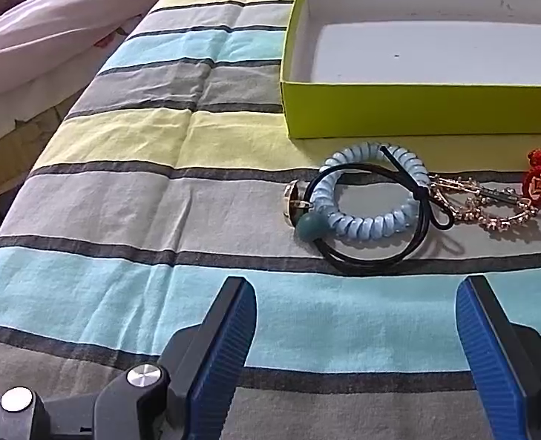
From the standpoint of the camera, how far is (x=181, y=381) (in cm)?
8.3

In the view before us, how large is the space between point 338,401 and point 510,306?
3.01 inches

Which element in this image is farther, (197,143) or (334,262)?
(197,143)

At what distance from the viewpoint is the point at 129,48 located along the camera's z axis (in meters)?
0.334

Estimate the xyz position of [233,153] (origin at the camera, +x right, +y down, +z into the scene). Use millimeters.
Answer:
(-20, -35, 238)

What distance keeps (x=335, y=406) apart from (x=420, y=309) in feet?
0.163

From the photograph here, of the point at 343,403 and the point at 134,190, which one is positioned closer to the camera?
the point at 343,403

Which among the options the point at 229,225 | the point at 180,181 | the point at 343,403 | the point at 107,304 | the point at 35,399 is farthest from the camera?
the point at 180,181

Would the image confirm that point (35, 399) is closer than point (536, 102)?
Yes

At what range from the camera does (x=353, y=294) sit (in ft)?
0.574

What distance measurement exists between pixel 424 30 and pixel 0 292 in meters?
0.314

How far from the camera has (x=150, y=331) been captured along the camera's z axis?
6.94 inches

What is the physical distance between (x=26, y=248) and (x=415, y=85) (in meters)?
0.211

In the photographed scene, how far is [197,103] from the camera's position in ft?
0.884

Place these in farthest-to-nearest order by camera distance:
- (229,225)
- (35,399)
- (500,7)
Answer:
(500,7) > (229,225) > (35,399)

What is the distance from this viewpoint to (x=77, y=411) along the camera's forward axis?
0.080m

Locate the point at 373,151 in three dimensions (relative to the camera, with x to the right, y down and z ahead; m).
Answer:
(0.050, -0.033, 0.214)

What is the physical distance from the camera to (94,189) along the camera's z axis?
0.231m

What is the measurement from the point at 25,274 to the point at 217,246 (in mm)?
99

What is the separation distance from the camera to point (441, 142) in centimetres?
22.2

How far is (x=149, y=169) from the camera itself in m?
0.236

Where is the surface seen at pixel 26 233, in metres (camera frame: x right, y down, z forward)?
(-0.131, 0.010, 0.219)

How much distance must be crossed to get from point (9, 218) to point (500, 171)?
26.8 centimetres
